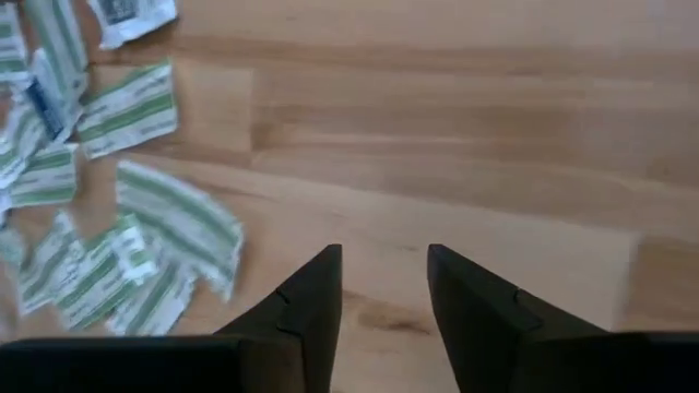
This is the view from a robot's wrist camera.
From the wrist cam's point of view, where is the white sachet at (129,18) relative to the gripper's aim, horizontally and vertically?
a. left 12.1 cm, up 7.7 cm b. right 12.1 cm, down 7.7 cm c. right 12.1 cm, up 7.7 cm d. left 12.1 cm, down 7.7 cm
a. left 12.1 cm, up 7.7 cm
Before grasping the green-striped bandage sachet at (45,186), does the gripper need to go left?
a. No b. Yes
b. Yes
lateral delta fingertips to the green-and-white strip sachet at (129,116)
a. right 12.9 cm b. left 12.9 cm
b. left 12.9 cm
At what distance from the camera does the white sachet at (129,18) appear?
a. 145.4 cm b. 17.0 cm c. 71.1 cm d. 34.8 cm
b. 17.0 cm
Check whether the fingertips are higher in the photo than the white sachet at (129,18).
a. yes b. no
b. no
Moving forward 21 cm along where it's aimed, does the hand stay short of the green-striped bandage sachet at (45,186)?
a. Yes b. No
b. No
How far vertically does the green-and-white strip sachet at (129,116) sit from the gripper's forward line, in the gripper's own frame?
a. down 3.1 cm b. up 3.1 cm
b. up 3.1 cm
